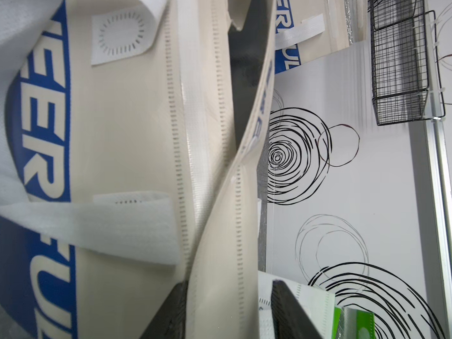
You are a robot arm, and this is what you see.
Compute the up-down displacement of the bag at (121, 124) from the gripper's pointing axis in the gripper frame. Tell me briefly. Looks like 6.1 centimeters up.
how much left or right till im lined up with the bag at (121, 124)
Tell me briefly. About 5.1 centimeters left.
How far does the hand have to reach forward to get level with the bag at (121, 124)? Tell me briefly. About 3.3 centimeters, forward only.
